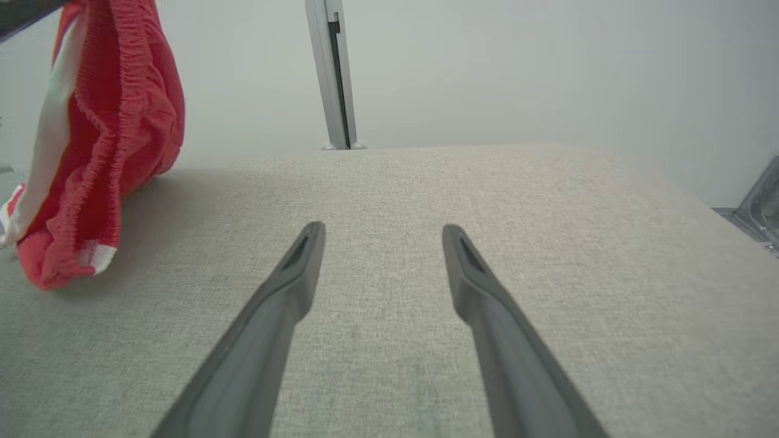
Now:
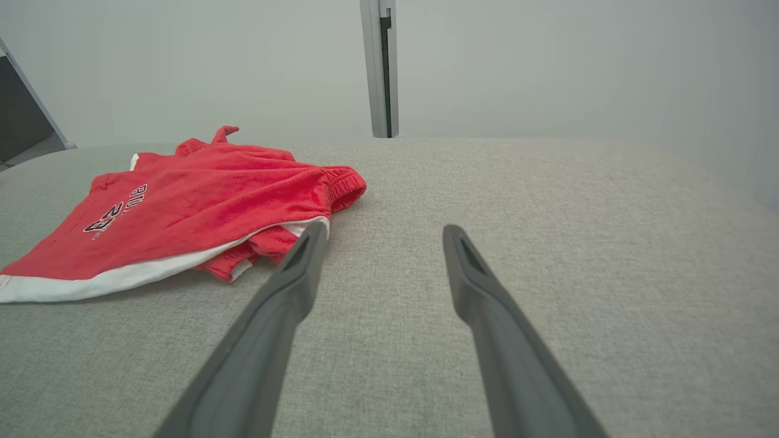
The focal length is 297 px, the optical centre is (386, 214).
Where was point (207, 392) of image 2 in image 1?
on the gripper
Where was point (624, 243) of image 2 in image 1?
[571, 265]
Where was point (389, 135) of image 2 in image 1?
[348, 143]
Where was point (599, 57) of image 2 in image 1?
[551, 58]
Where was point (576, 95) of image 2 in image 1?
[531, 97]
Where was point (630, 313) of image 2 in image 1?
[575, 350]
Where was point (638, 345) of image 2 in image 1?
[582, 390]
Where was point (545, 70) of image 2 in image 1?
[499, 73]
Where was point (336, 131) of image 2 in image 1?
[291, 141]
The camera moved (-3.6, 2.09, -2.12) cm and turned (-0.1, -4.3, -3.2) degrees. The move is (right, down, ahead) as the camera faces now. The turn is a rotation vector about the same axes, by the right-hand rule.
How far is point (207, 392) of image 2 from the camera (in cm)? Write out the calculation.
Match in image 1: it moves with the camera, so can't triangulate
Depth ~ 5.4 cm
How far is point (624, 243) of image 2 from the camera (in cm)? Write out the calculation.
Match in image 1: (571, 265)
Lens distortion: too large to triangulate
Depth ~ 21.5 cm
